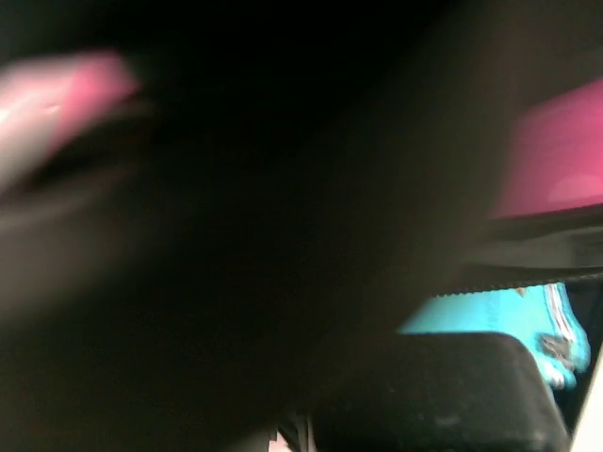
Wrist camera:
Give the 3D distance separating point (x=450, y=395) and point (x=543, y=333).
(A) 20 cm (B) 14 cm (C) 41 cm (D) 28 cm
(C) 41 cm

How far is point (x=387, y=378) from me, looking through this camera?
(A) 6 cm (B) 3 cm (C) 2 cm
(B) 3 cm

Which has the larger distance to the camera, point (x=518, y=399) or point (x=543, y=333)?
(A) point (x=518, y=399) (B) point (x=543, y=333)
(B) point (x=543, y=333)

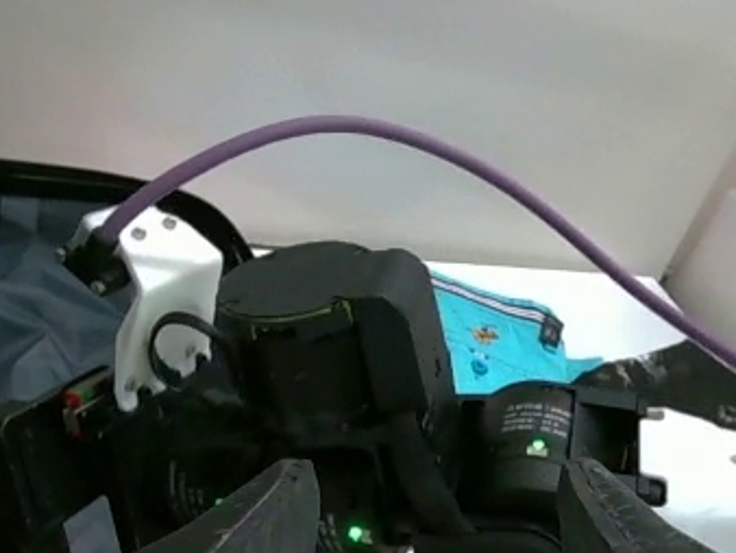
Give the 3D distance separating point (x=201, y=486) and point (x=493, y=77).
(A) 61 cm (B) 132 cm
(A) 61 cm

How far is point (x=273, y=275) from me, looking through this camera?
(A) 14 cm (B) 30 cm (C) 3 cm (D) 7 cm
(B) 30 cm

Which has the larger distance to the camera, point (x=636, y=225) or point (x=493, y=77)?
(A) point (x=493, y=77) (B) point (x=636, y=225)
(B) point (x=636, y=225)

